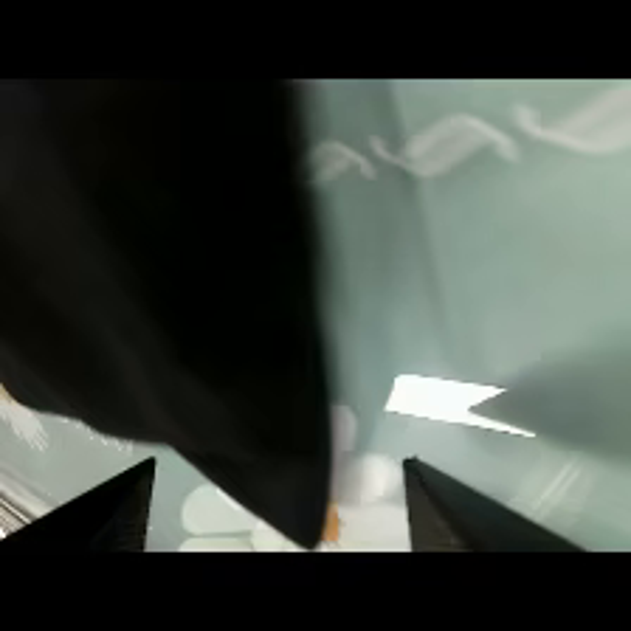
Input: Along the viewing direction, how far away is the spot at (395, 418), in centimetres?
Output: ~20.6 cm
Input: Along the viewing direction, how far away is the spot at (604, 438), in centimetres?
Output: ~15.4 cm
Input: Along the viewing direction, how far away is the spot at (390, 522), in centimetres?
Output: ~23.7 cm
Input: Along the viewing direction, how far away is the spot at (128, 522), in centimetres?
Output: ~16.7 cm
Input: Along the viewing direction, how far away is the spot at (626, 302), in centimetres?
Output: ~13.5 cm
Input: Along the viewing direction, how far away is the spot at (581, 243), in centimetres?
Output: ~13.6 cm
Input: The spot at (432, 100) is how far from the camera, in centimetres?
Output: ~14.4 cm
